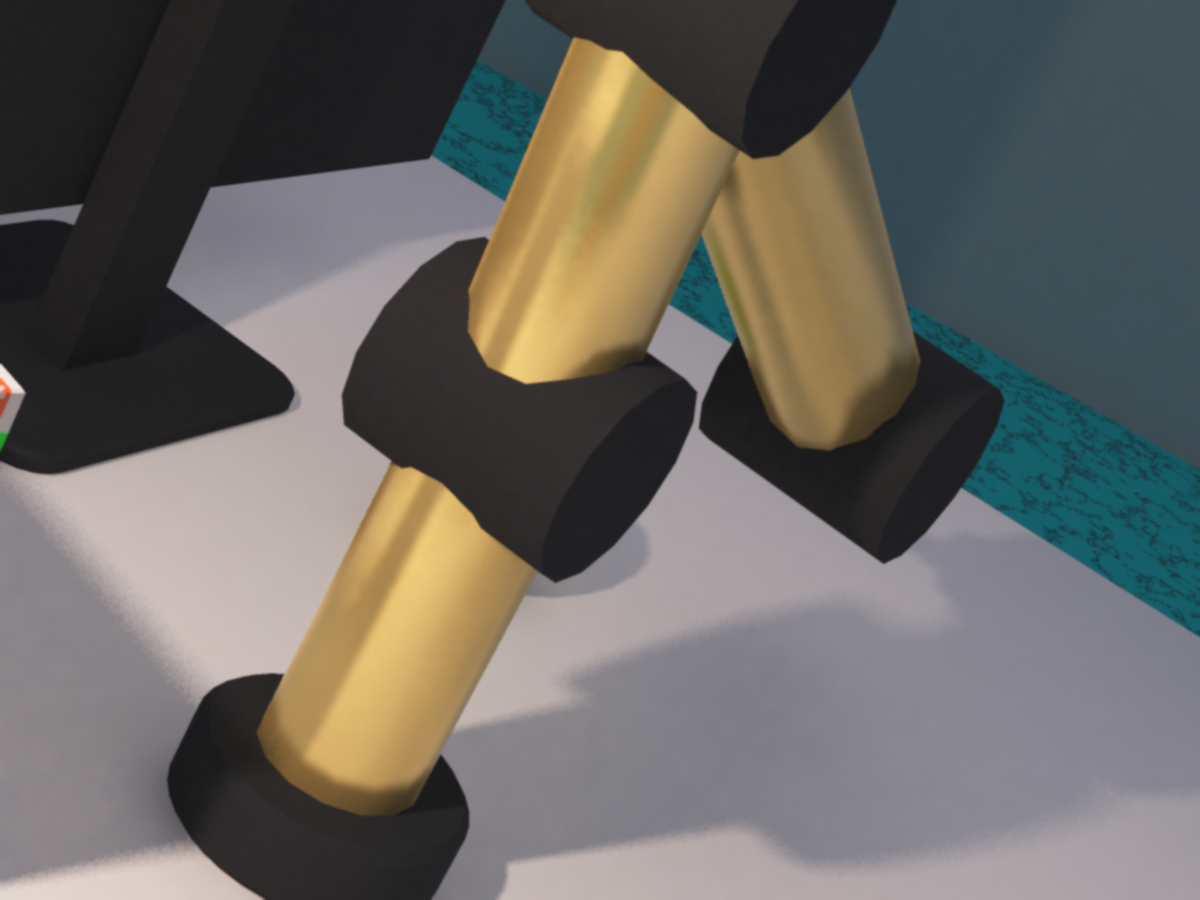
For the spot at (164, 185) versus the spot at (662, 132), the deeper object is the spot at (164, 185).
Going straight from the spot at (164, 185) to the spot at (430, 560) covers 34.3 centimetres.
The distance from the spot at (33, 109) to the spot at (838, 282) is 37.7 centimetres.
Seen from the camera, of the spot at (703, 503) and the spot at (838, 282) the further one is the spot at (703, 503).
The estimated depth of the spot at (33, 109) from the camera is 113.4 centimetres.
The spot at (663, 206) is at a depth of 86.7 centimetres.
